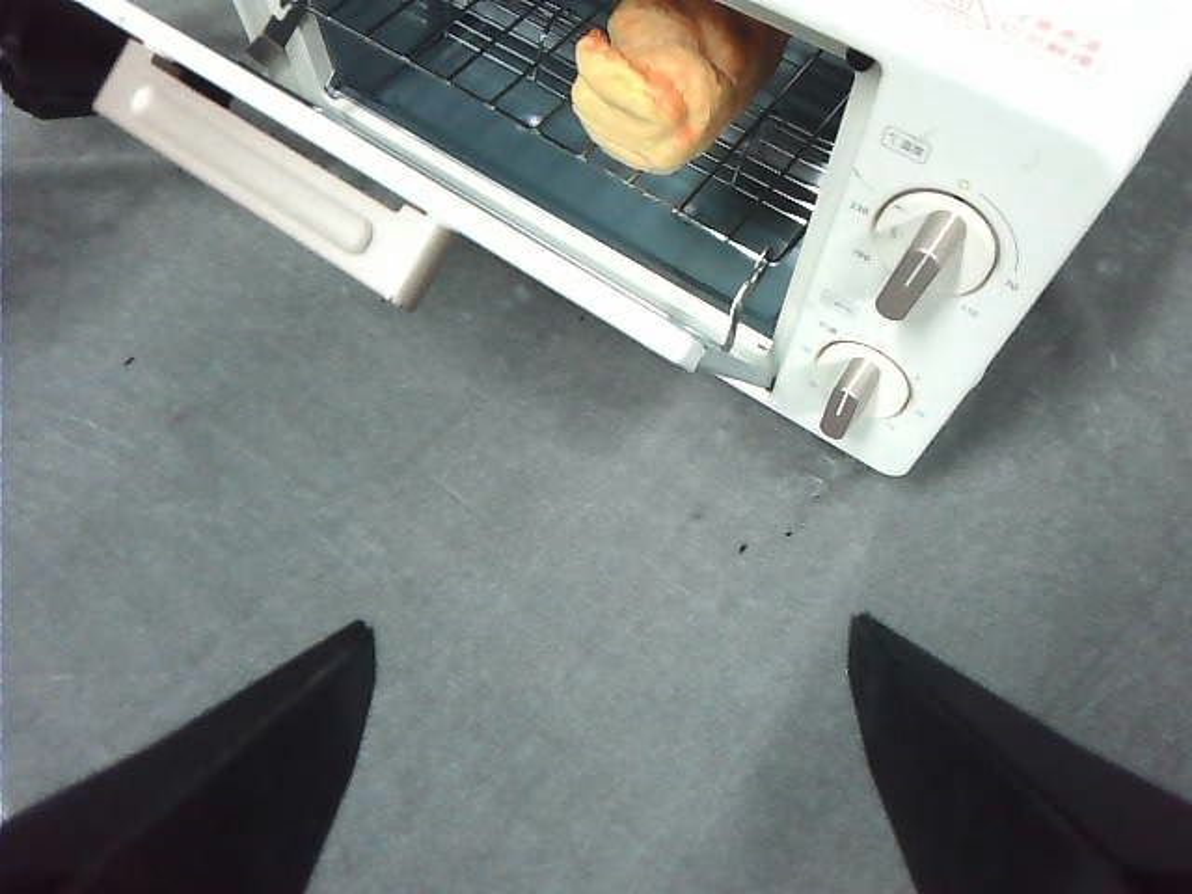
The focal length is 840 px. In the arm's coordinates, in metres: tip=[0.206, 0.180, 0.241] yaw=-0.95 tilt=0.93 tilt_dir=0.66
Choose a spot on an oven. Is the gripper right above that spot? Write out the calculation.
Oven: pixel (842, 261)
Going straight down, the gripper lands at: (633, 840)
Error right in the image ≈ 0.071 m
Error up in the image ≈ 0.156 m
Image right, in the arm's axes = (cos(yaw), sin(yaw)) = (cos(-0.95), sin(-0.95)) = (0.582, -0.813)
Image up, in the arm's axes = (-sin(yaw), cos(yaw)) = (0.813, 0.582)
Move = error right × image right + error up × image up = 0.071 × (0.582, -0.813) + 0.156 × (0.813, 0.582) = (0.168, 0.033) m
Target = tip + move = (0.206, 0.180) + (0.168, 0.033) = (0.374, 0.213) m
Distance to move = √(0.168² + 0.033²) = 0.171 m
Lined up (within 0.02 m)? 0.171 ≥ 0.02, so no
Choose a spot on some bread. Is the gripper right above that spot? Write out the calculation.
Bread: pixel (677, 66)
Going straight down, the gripper lands at: (633, 840)
Error right in the image ≈ 0.018 m
Error up in the image ≈ 0.228 m
Image right, in the arm's axes = (cos(yaw), sin(yaw)) = (cos(-0.95), sin(-0.95)) = (0.582, -0.813)
Image up, in the arm's axes = (-sin(yaw), cos(yaw)) = (0.813, 0.582)
Move = error right × image right + error up × image up = 0.018 × (0.582, -0.813) + 0.228 × (0.813, 0.582) = (0.196, 0.118) m
Target = tip + move = (0.206, 0.180) + (0.196, 0.118) = (0.402, 0.298) m
Distance to move = √(0.196² + 0.118²) = 0.229 m
Lined up (within 0.02 m)? 0.229 ≥ 0.02, so no
